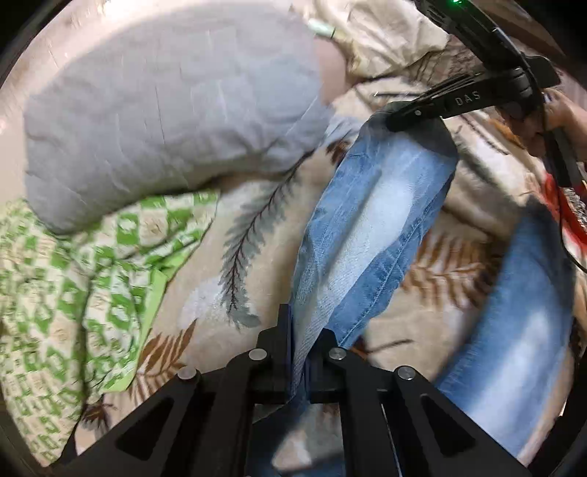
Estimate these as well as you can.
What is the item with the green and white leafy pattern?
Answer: It is a piece of patterned cloth.
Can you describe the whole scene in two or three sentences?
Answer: A black gripper in the foreground is at a piece of blue denim that stretches up to another black device at the upper right. Beneath it is pale fabric printed with brown and grey-green fern-like leaves. A plain grey cushion-like item and a green and white patterned cloth lie on the left.
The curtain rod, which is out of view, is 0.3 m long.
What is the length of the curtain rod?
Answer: 0.3 m
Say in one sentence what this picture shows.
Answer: The picture shows black gripping devices handling a piece of denim over leaf-print bedding.
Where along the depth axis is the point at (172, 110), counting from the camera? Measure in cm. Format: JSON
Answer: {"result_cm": 20.9}
